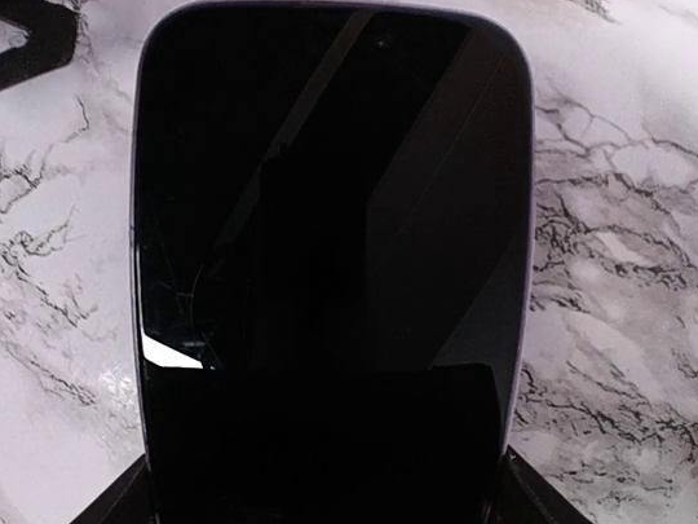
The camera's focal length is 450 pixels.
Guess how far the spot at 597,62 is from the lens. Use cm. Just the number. 12.5
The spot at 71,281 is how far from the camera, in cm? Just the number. 13.0
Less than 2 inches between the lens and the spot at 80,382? No
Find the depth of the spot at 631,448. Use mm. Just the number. 114
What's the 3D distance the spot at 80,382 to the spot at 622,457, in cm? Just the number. 17.8
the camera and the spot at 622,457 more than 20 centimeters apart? No
